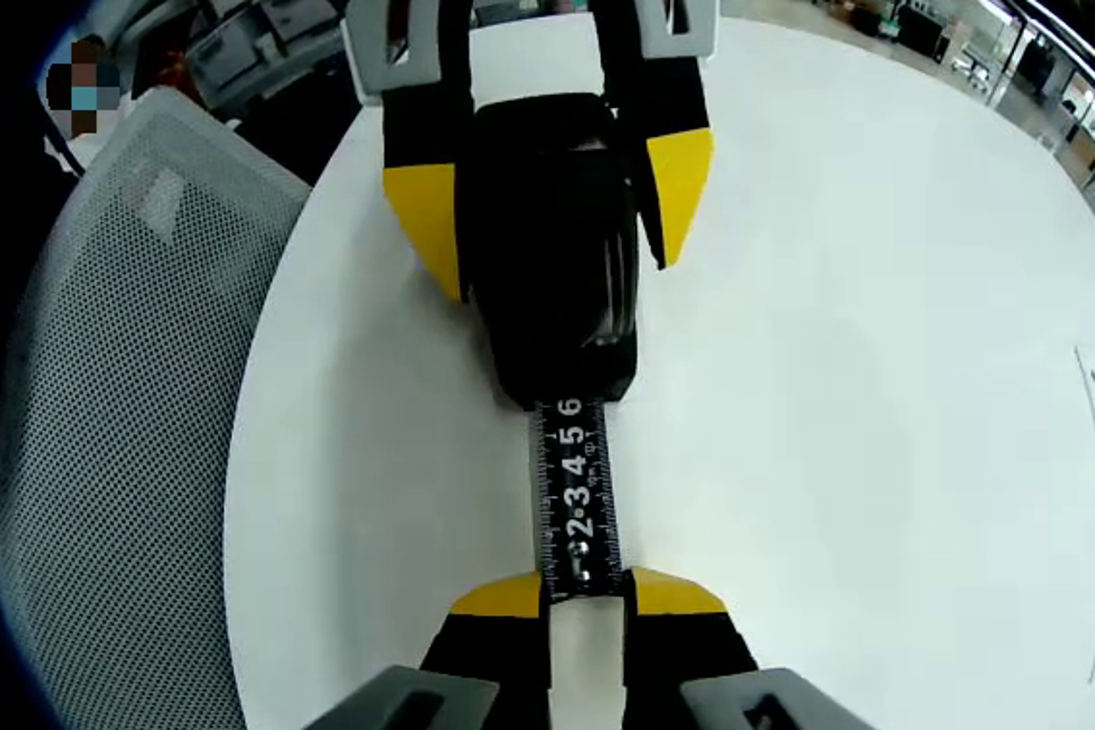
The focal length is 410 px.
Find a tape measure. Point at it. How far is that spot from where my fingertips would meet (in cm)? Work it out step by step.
Where the fingertips would meet: pixel (603, 568), depth ≈ 12.5 cm
Tape measure: pixel (578, 537), depth ≈ 11.3 cm
Forward = object depth - fingertip depth = 11.3 - 12.5 = -1.2 cm
Right of the fingertips ≈ -0.8 cm
Down from the fingertips ≈ -1.6 cm
Total distance = √(forward² + right² + down²) = √((-1.2)² + (-0.8)² + (-1.6)²) = 2.2 cm
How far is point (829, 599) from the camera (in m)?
0.12
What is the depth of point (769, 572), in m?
0.12
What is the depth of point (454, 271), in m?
0.12
